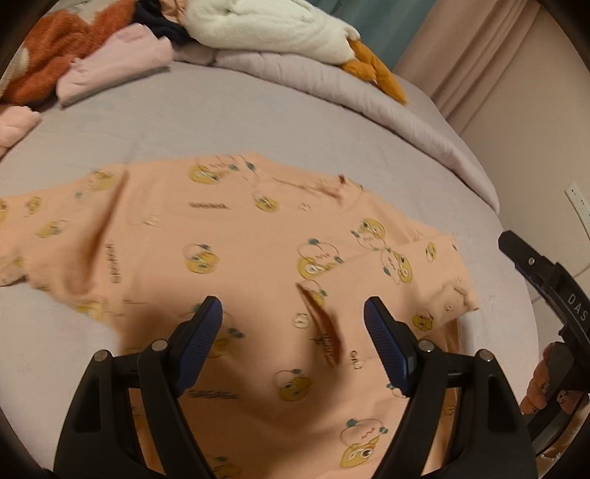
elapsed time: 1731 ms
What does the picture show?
A peach garment with a yellow cartoon print lies on a pale padded surface in front of black gripper fingers, with other soft fabric items behind it.
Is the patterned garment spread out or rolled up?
It is mostly spread out, with some creases and folds.
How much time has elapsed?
The elapsed time is 1731 ms.
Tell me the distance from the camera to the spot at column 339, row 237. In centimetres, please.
21.0 cm.
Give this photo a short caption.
Gripper over a peach patterned garment
